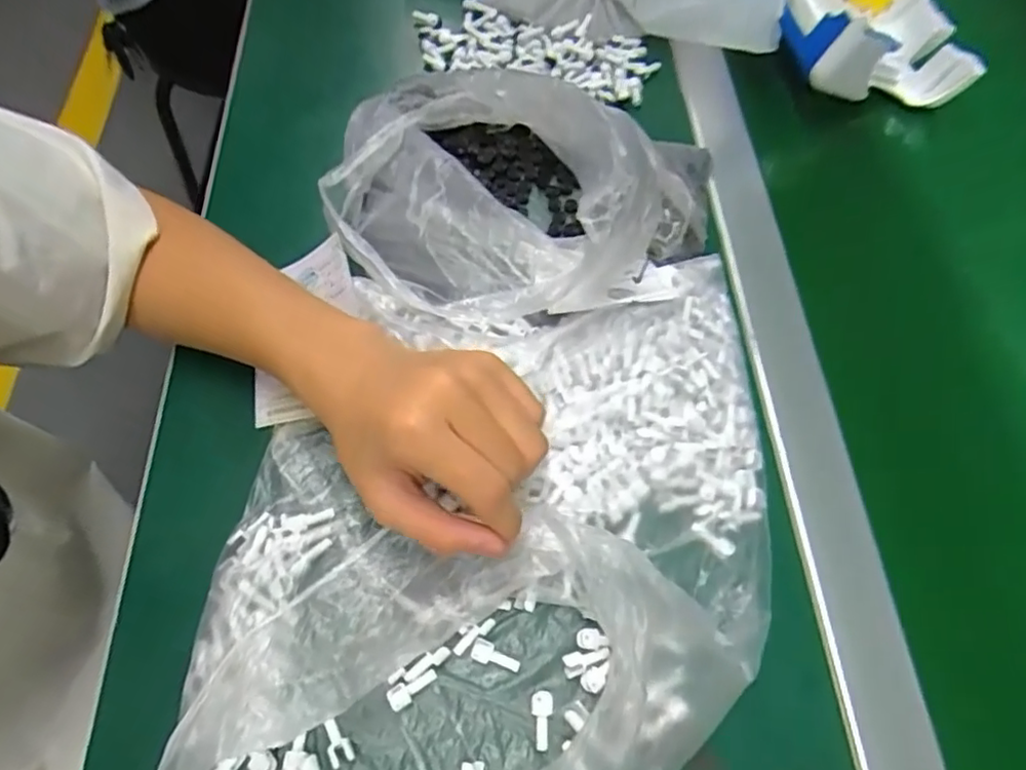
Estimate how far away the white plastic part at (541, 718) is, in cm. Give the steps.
Edges: (541, 690), (541, 752)
Real span ≈ 2.9 cm
Span in pixels = 752 - 690 = 62 px
Focal length ≈ 620 px
Distance = focal length · real span / span in pixels = 620 · 2.9 / 62 = 29.0 cm
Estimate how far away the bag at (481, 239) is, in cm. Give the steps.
Edges: (319, 185), (705, 185)
Real span ≈ 23.2 cm
Span in pixels = 705 - 319 = 386 px
Distance = focal length · real span / span in pixels = 620 · 23.2 / 386 = 37.3 cm
